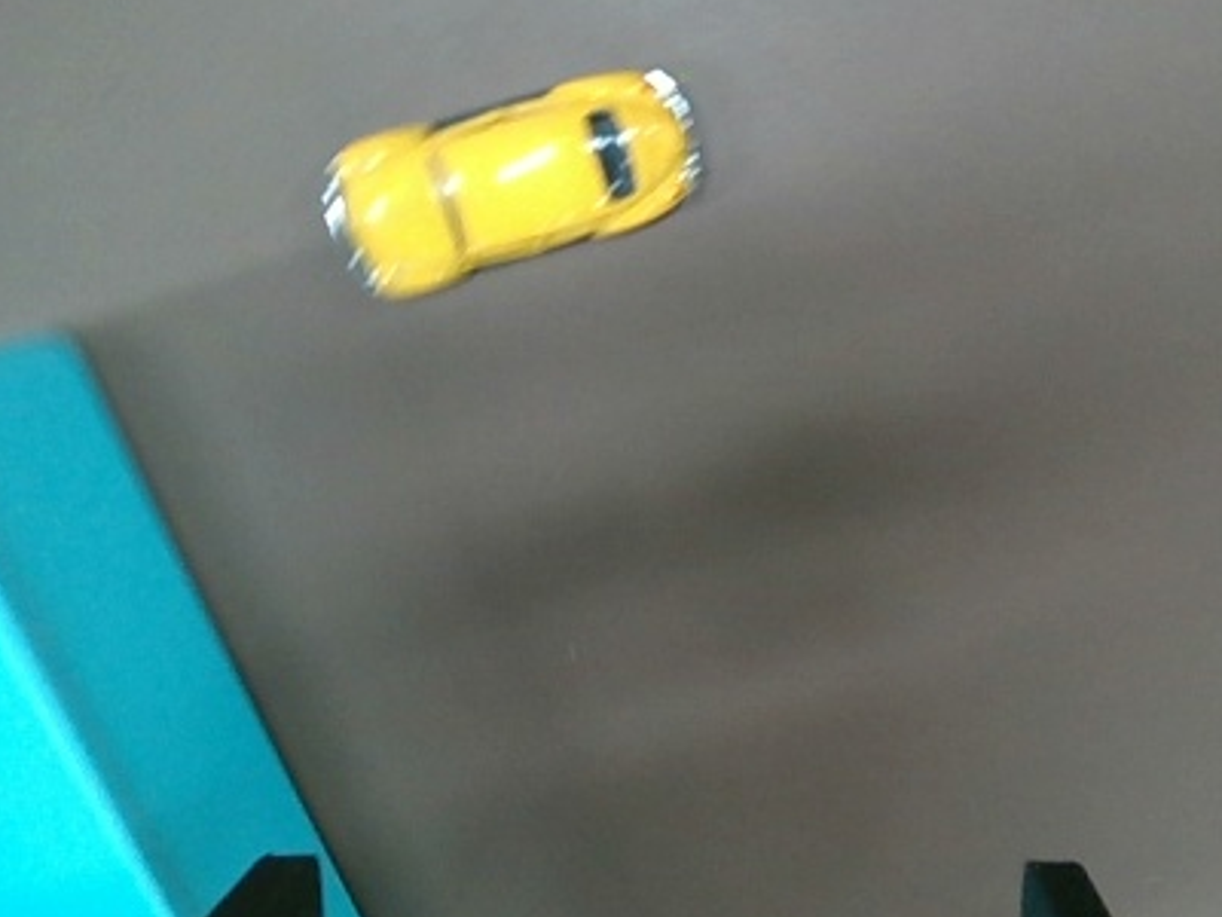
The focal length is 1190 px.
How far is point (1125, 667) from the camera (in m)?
0.432
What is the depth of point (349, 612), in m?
0.414
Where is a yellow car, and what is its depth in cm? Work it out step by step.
Position in the image: (581, 160)
Opposite edges: (493, 109), (533, 256)
Size in pixels = sqrt((533 - 493)^2 + (256 - 109)^2) = 152 px
Physical size: about 4.5 cm
Distance from the camera = focal length * physical size / size in pixels = 1190 * 4.5 / 152 = 35.2 cm
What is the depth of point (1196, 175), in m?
0.383
